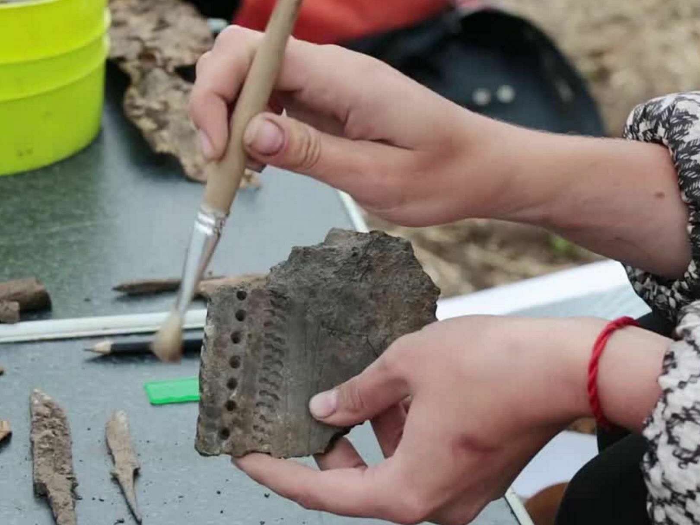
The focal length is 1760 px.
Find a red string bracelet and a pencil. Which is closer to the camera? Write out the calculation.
Red string bracelet: pixel (596, 365), depth ~ 82.4 cm
Pencil: pixel (139, 347), depth ~ 107.0 cm
Compare the depths: 82.4 < 107.0
Closer: red string bracelet
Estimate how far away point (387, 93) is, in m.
0.879
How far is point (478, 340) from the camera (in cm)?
84.3
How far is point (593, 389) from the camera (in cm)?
82.4
